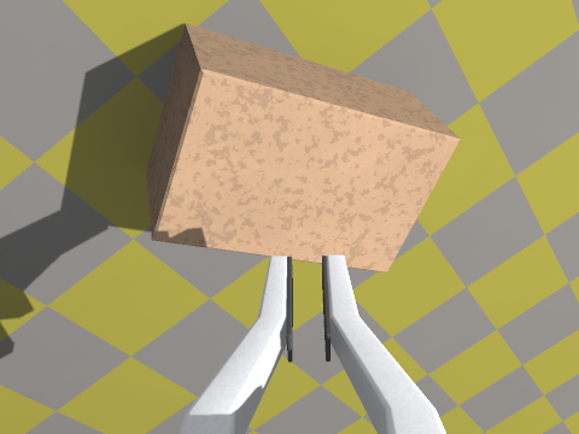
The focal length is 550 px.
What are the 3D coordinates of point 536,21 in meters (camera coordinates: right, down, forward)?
(0.089, -0.071, 0.199)

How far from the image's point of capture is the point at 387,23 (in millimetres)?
186

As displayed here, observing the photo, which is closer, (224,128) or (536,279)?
(224,128)

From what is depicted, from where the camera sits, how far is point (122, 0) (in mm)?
162

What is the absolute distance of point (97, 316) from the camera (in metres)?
0.225

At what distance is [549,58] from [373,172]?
9.6 cm

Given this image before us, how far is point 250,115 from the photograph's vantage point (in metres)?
0.147

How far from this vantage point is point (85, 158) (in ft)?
0.611

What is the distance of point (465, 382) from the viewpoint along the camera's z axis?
0.320 meters

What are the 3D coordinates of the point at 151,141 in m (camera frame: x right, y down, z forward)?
(-0.047, -0.026, 0.189)

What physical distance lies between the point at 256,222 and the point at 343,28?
0.071 meters

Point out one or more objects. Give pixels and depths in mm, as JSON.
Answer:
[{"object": "box", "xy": [288, 156], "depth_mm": 157}]

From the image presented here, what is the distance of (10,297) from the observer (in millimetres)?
210

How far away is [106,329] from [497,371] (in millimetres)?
222

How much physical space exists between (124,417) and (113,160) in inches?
5.42

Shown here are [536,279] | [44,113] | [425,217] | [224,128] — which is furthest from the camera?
[536,279]

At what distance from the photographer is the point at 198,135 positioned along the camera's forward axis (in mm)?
147

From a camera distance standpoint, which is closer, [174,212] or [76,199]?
[174,212]
